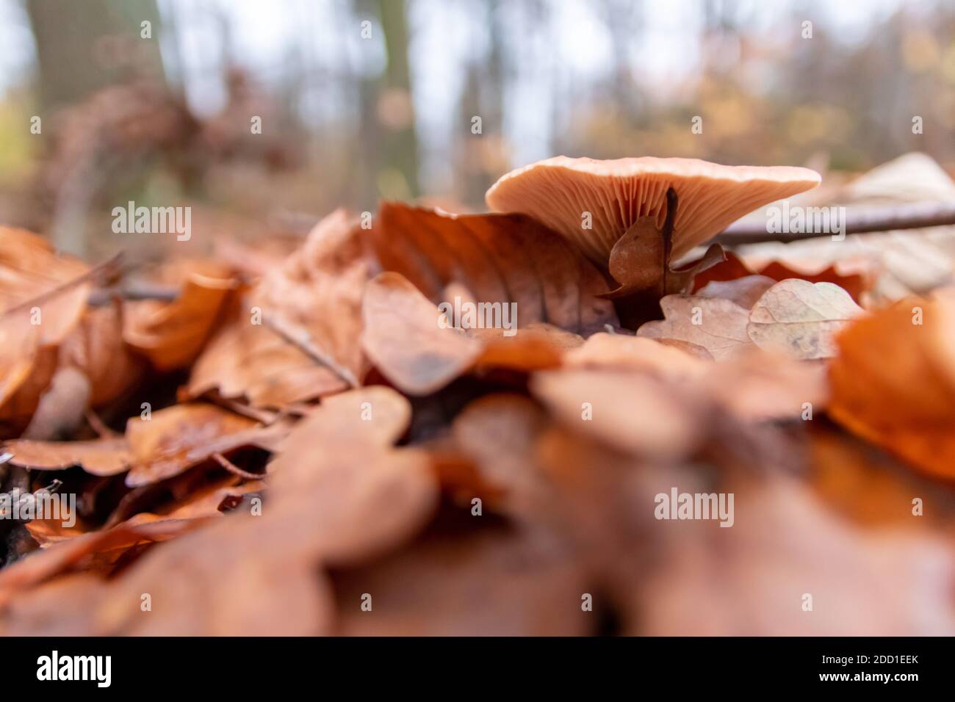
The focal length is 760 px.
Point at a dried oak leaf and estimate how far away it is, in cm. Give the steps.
Position in the image: (217, 587)
Edge pixels: (91, 597), (324, 578)
Span in pixels = √((324 − 91)² + (597 − 578)²) = 234 px
Physical span ≈ 2.4 cm
Depth = focal length × physical span / span in pixels = 760 × 2.4 / 234 = 7.8 cm
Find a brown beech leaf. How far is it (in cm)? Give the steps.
Position in the image: (493, 263)
Edge pixels: (375, 225), (611, 305)
Span in pixels = √((611 − 375)² + (305 − 225)²) = 249 px
Physical span ≈ 4.8 cm
Depth = focal length × physical span / span in pixels = 760 × 4.8 / 249 = 14.7 cm
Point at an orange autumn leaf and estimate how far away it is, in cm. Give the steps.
Position in the image: (178, 318)
Edge pixels: (139, 352), (230, 275)
Span in pixels = √((230 − 139)² + (352 − 275)²) = 119 px
Physical span ≈ 2.6 cm
Depth = focal length × physical span / span in pixels = 760 × 2.6 / 119 = 16.6 cm
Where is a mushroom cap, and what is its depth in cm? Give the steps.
Position in the image: (640, 196)
Edge pixels: (485, 199), (817, 184)
Span in pixels = √((817 − 485)² + (199 − 184)²) = 332 px
Physical span ≈ 5.7 cm
Depth = focal length × physical span / span in pixels = 760 × 5.7 / 332 = 13.0 cm
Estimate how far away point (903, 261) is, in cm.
20.4
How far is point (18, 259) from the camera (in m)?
0.171
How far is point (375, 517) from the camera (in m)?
0.078
